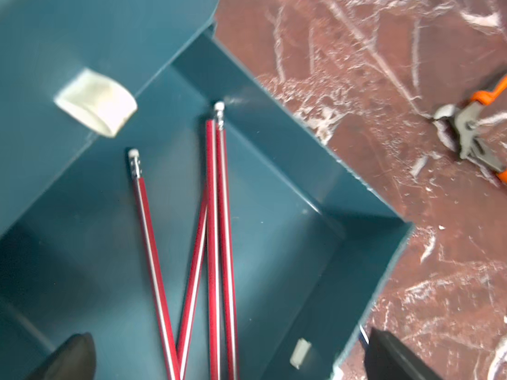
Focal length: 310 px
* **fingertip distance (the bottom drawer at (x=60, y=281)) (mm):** 134
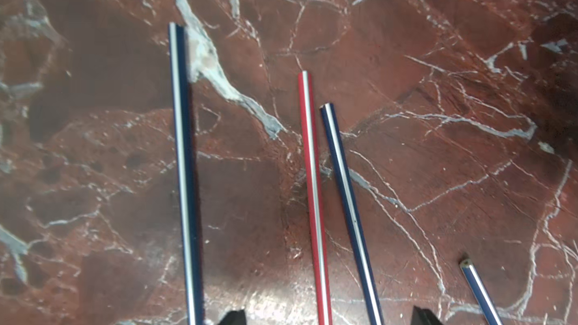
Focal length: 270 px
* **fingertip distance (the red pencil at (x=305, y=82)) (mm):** 103
